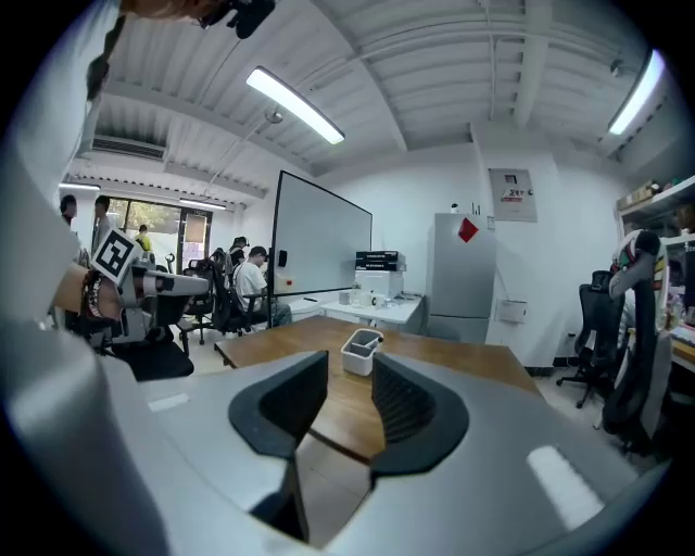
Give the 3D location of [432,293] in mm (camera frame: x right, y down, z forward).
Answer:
(672, 163, 1242)

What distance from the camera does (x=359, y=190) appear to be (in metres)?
2.341

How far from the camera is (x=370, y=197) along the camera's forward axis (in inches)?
88.48

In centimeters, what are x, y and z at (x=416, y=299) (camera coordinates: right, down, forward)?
(63.6, 24.4, 149.2)

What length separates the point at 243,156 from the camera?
2.277 meters

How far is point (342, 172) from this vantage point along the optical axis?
8.271 feet

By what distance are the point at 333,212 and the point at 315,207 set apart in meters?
0.221

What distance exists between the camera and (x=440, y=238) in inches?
47.78

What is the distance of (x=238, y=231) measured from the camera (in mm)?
4145

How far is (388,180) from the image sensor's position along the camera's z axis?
2.101 meters

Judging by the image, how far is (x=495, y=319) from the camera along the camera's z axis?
125.8 centimetres

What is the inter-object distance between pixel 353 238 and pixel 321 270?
0.546 m

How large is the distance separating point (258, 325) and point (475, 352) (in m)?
2.001

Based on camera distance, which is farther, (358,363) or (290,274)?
(290,274)

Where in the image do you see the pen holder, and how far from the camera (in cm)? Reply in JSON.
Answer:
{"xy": [359, 352], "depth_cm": 47.2}

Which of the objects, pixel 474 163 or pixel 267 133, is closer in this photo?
pixel 474 163

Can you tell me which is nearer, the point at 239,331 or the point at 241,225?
the point at 239,331

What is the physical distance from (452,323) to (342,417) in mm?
1247
